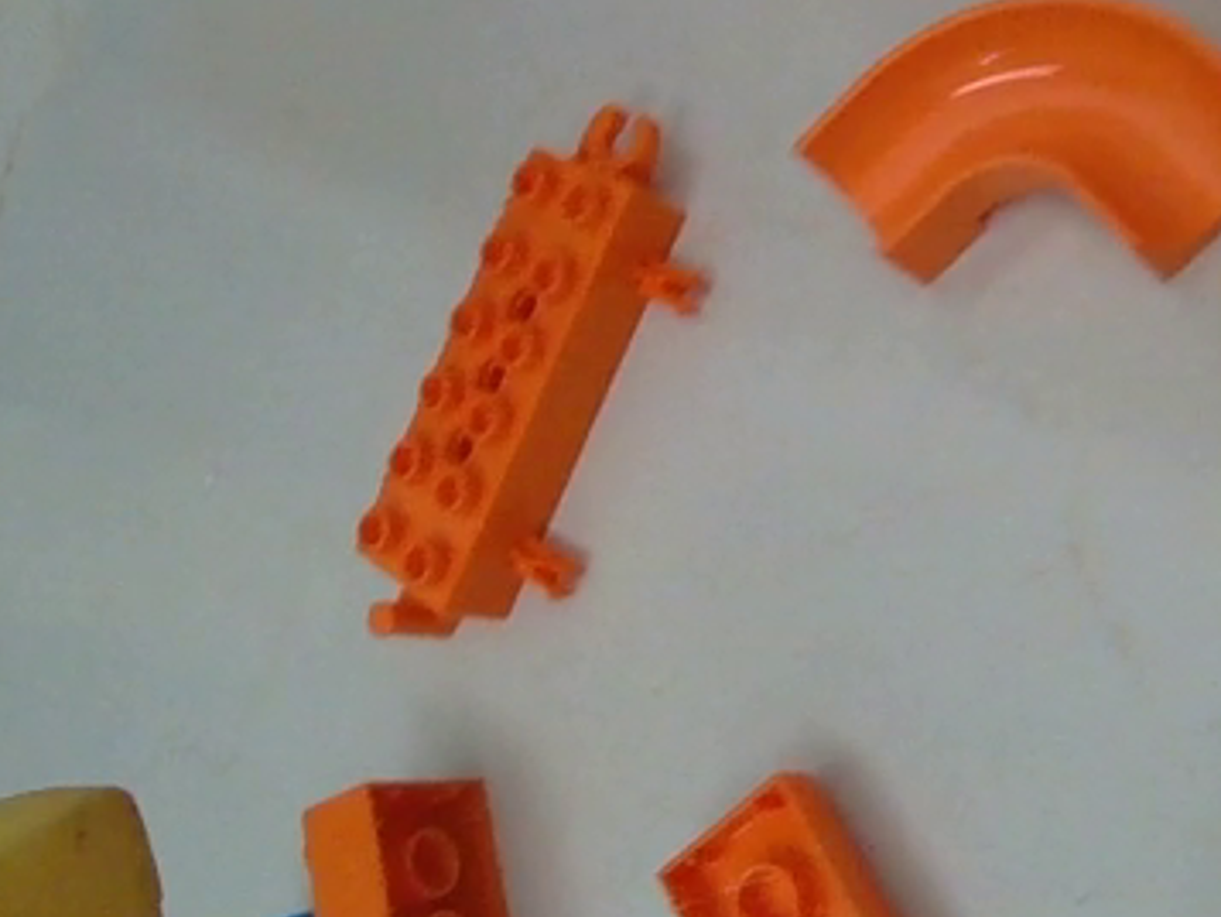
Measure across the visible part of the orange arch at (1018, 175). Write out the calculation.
Physical size: about 6.3 cm
Edges: (911, 271), (1184, 27)
Size in pixels = sqrt((1184 - 911)^2 + (271 - 27)^2) = 366 px
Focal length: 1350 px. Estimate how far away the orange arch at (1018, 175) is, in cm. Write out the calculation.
Depth = focal length * physical size / size in pixels = 1350 * 6.3 / 366 = 23.2 cm
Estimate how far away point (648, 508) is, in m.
0.27
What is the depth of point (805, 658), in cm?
24.7
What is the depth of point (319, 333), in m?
0.34
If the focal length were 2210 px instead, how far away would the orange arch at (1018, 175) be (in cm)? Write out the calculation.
Depth = focal length * physical size / size in pixels = 2210 * 6.3 / 366 = 38.0 cm
